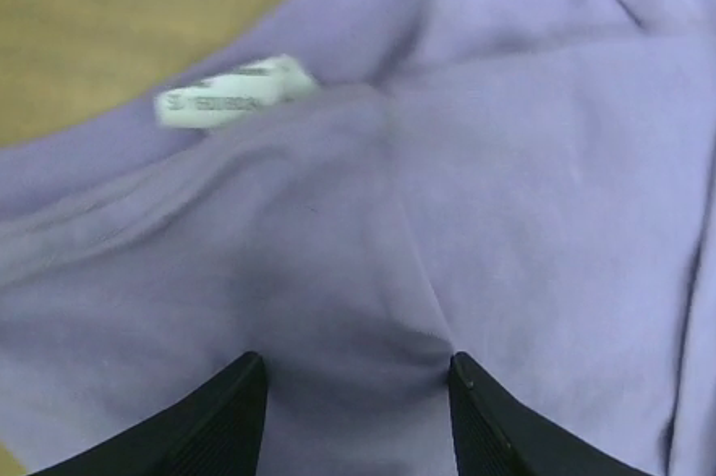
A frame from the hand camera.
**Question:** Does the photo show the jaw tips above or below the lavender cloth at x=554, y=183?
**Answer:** below

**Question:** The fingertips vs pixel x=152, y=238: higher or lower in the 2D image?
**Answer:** lower

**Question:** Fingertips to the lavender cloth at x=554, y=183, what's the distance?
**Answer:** roughly 6.3 centimetres

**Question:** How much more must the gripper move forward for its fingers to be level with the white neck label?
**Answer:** roughly 3.8 centimetres

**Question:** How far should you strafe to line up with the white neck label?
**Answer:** left by 2.6 centimetres

